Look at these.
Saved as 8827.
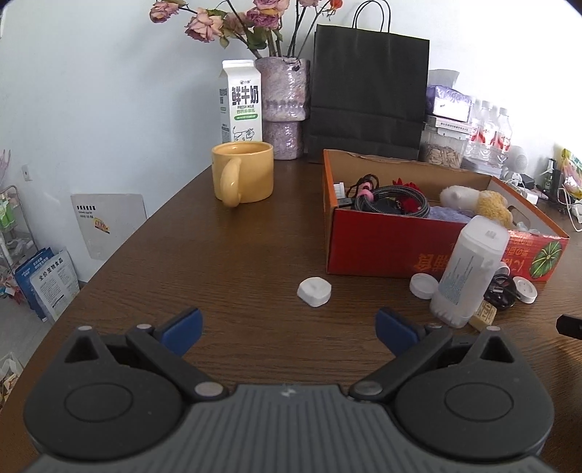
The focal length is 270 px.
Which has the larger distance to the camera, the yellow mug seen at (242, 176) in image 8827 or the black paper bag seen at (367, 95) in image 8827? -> the black paper bag
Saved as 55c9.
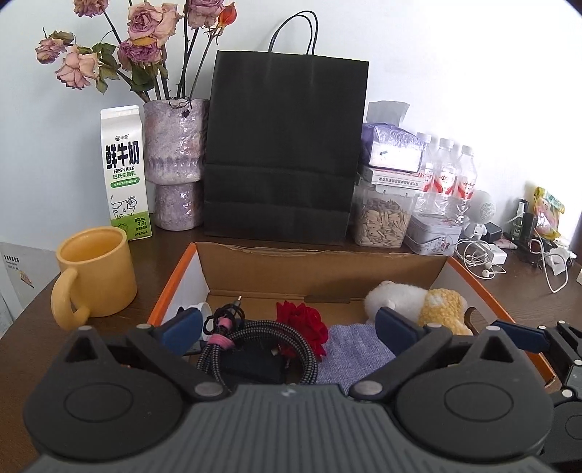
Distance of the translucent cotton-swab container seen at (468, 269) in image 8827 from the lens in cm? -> It's roughly 17.3 cm from the lens.
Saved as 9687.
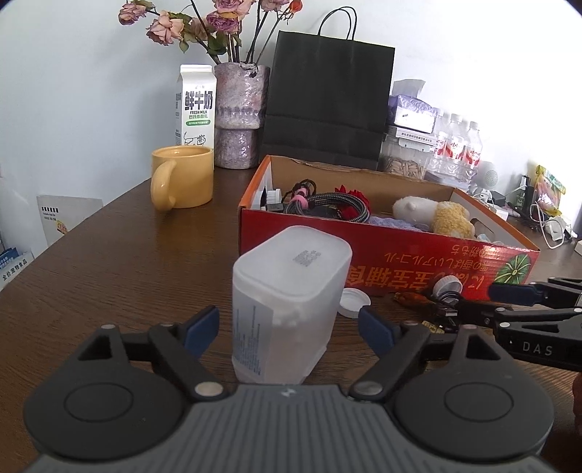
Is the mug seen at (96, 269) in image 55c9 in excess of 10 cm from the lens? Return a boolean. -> True
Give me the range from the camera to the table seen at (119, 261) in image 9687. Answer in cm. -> About 23.7 cm.
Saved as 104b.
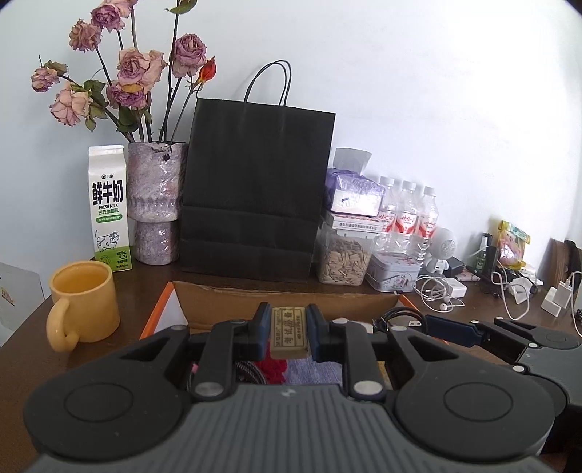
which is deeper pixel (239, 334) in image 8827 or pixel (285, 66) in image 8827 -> Pixel (285, 66) in image 8827.
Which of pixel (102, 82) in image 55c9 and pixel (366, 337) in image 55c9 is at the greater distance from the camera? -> Farther: pixel (102, 82) in image 55c9
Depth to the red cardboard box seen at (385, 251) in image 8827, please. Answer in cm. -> That's 23.5 cm.
